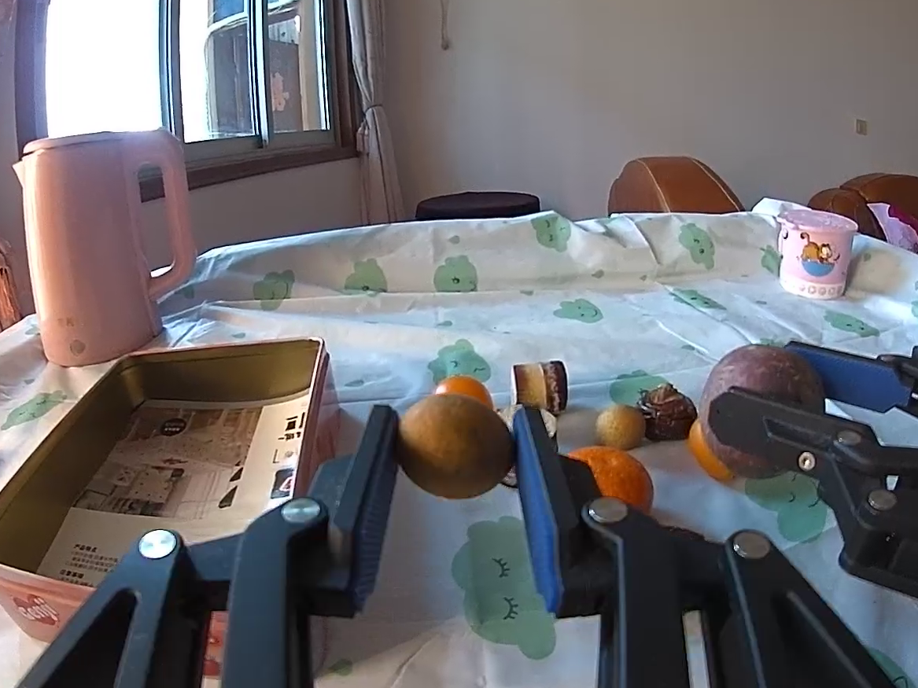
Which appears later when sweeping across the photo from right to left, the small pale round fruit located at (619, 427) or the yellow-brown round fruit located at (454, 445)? The yellow-brown round fruit
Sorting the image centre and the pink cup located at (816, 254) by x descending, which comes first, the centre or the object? The object
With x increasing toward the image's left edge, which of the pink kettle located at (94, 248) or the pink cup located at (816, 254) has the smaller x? The pink cup
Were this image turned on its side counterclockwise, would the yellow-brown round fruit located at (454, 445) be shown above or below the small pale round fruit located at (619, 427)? Below
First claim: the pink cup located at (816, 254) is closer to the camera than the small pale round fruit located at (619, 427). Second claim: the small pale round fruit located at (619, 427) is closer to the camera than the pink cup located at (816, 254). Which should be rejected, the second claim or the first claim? The first claim
